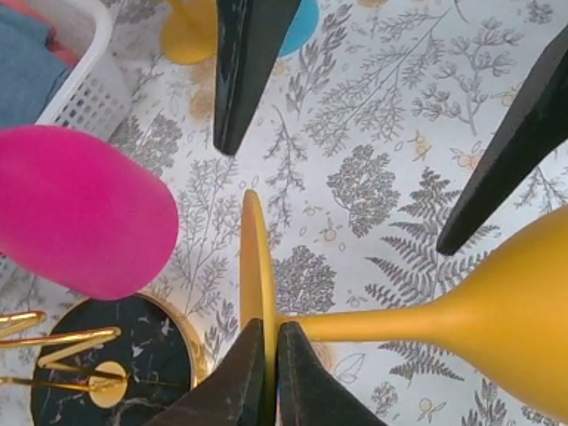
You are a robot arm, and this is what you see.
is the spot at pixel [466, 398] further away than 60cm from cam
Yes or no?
No.
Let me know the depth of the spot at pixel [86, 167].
Around 27.0cm.
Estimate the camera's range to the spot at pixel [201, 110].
Somewhere near 53.0cm.
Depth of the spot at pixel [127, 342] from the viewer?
It's roughly 45.0cm from the lens.
